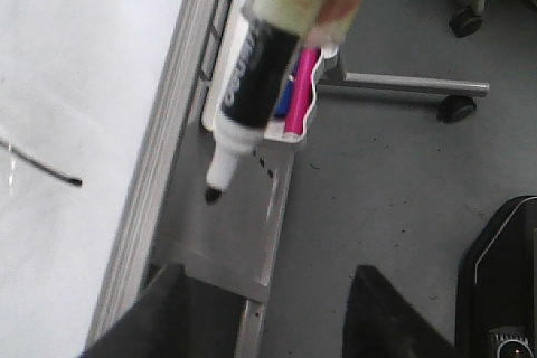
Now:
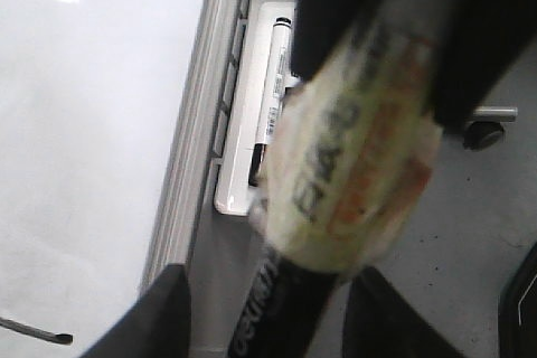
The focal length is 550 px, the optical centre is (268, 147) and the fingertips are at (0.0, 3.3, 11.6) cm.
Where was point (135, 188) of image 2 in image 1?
[139, 68]
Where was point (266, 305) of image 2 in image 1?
[249, 60]
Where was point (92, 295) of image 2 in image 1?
[100, 152]
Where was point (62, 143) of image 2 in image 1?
[79, 20]
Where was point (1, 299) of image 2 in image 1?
[27, 140]
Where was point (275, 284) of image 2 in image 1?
[256, 43]
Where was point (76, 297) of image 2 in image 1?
[87, 150]
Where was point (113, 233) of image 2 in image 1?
[119, 103]
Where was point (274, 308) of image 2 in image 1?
[254, 61]
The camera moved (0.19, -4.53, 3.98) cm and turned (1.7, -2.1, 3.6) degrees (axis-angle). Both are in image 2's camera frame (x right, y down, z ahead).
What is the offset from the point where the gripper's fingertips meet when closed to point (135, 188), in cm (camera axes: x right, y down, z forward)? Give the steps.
In image 1: (139, 68)
Lens distortion: small
With the camera's turn undone = (139, 68) rotated by (-1.7, 2.1, -3.6) degrees = (156, 93)
Shift in y = 93 − 188 = -95 px
Pixels from centre = 93 − 147 = -54 px
Depth = (focal length × move down − pixels from centre × move ahead) ÷ shift = (550 × (-4.53) − (-54) × 3.98) ÷ (-95) = (-2491.5 − (-214.92)) ÷ (-95) = -2276.58 ÷ (-95) = 24.0 cm
Right of the camera = (x − centre x) × depth ÷ focal length = (135 − 268) × 24.0 ÷ 550 = -5.8 cm
Down from the camera = (y − centre y) × depth ÷ focal length = (188 − 147) × 24.0 ÷ 550 = 1.8 cm
Offset = (right, down, depth) − fingertips = (-5.8, 1.8, 24.0) − (0.0, 3.3, 11.6) = (-5.8, -1.5, 12.4) cm
Between the fingers? no
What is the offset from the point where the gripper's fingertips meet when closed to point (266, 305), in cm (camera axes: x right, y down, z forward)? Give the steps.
In image 1: (249, 60)
Lens distortion: small
With the camera's turn undone = (249, 60) rotated by (-1.7, 2.1, -3.6) degrees = (264, 77)
Shift in y = 77 − 305 = -228 px
Pixels from centre = 77 − 147 = -70 px
Depth = (focal length × move down − pixels from centre × move ahead) ÷ shift = (550 × (-4.53) − (-70) × 3.98) ÷ (-228) = (-2491.5 − (-278.6)) ÷ (-228) = -2212.9 ÷ (-228) = 9.7 cm
Right of the camera = (x − centre x) × depth ÷ focal length = (266 − 268) × 9.7 ÷ 550 = 0.0 cm
Down from the camera = (y − centre y) × depth ÷ focal length = (305 − 147) × 9.7 ÷ 550 = 2.8 cm
Offset = (right, down, depth) − fingertips = (0.0, 2.8, 9.7) − (0.0, 3.3, 11.6) = (0.0, -0.5, -1.9) cm
Between the fingers? maybe
